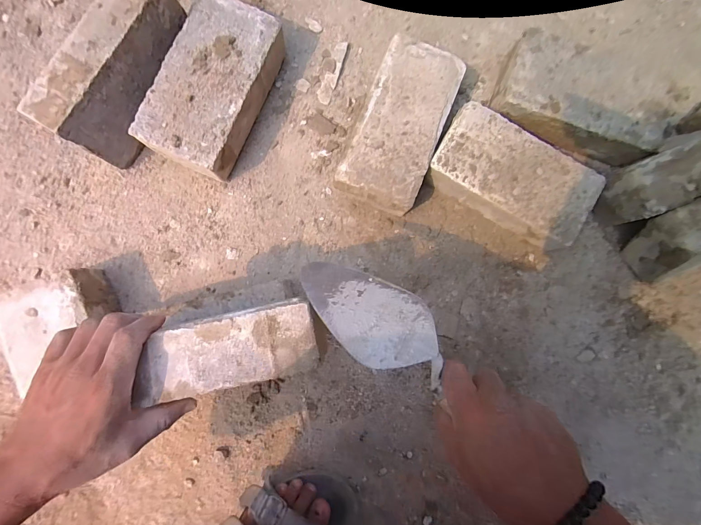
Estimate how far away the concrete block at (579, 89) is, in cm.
45.1
